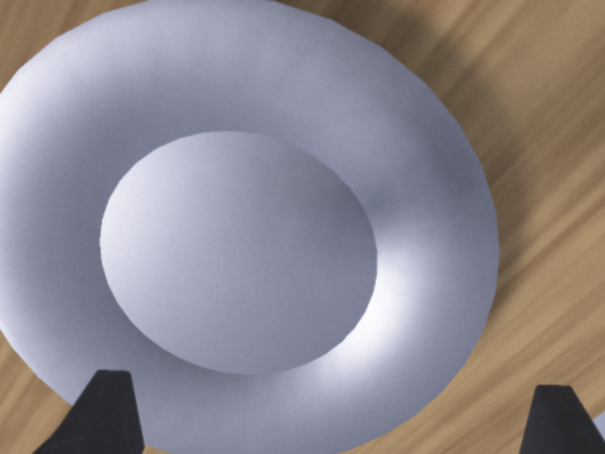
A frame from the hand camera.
Between the plate seen at column 233, row 226 and point column 339, row 339, how far is it? No need to be exact. 2 inches
Between point column 338, row 339 and point column 587, row 260, how far is it? No need to be exact. 3 inches
Between point column 87, row 380 and point column 288, row 46, how far is it? No need to be exact. 5 inches
Between point column 86, row 276 and point column 315, row 54, how far is it? No need to be exact. 4 inches
Camera-to-plate seen at column 233, row 226 range? No need to be exact. 6 inches
